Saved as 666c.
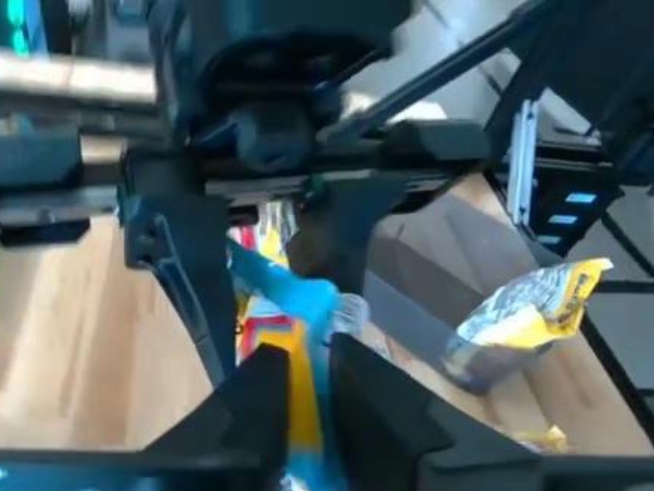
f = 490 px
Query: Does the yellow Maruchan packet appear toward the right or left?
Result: Right
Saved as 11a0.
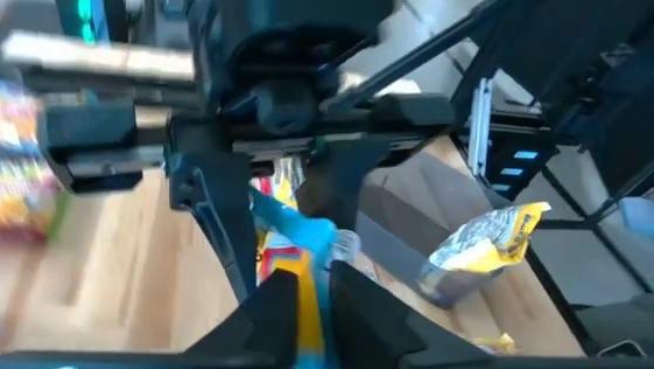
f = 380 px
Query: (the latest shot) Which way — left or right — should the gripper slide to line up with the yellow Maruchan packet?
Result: Right
